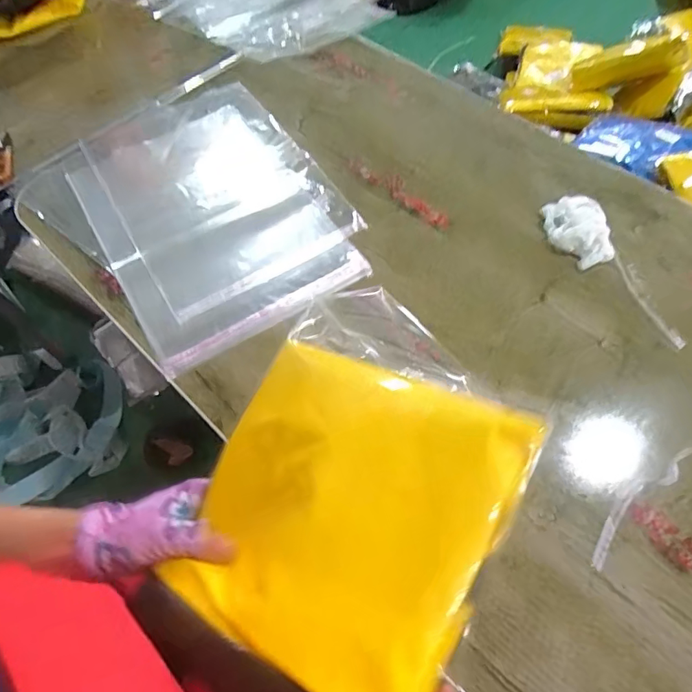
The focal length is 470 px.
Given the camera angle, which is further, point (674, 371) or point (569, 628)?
point (674, 371)

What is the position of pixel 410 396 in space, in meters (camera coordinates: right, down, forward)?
(0.043, 0.034, 0.305)

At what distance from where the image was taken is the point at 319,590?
263 mm

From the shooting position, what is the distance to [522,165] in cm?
65.2

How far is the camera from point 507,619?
0.36 metres

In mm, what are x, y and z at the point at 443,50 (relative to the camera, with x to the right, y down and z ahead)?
(332, -987, 1691)

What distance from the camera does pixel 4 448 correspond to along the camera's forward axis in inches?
38.01

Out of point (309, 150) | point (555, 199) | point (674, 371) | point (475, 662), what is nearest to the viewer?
point (475, 662)

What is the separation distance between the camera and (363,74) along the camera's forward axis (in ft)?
2.58

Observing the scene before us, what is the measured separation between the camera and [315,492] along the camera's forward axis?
0.972ft

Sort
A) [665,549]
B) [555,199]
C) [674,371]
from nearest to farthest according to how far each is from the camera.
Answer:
[665,549] → [674,371] → [555,199]

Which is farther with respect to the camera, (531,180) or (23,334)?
(23,334)

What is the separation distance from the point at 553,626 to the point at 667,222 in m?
0.50

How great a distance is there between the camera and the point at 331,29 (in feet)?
2.77

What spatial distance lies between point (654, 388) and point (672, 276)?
0.508 feet

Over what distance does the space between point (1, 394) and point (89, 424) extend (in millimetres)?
252

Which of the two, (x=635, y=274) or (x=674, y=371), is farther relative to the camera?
(x=635, y=274)

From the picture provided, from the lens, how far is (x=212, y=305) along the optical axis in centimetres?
56.8

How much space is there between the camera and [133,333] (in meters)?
0.55

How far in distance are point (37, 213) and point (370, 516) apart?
0.64 metres

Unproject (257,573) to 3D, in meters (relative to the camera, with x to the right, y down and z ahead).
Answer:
(-0.056, 0.145, 0.286)

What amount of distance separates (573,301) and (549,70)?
1197mm

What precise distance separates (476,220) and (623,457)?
333mm
